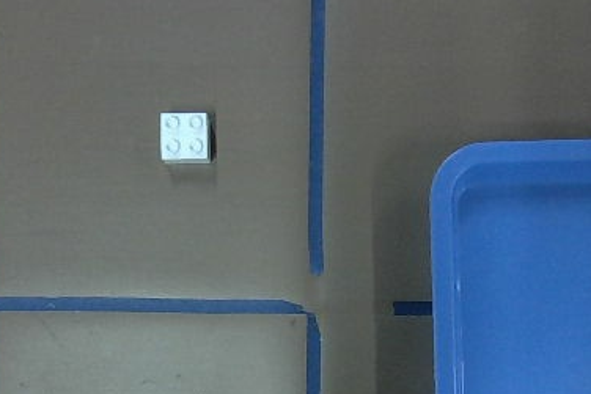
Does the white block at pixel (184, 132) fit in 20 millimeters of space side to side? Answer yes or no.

No

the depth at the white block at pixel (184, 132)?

0.508 meters

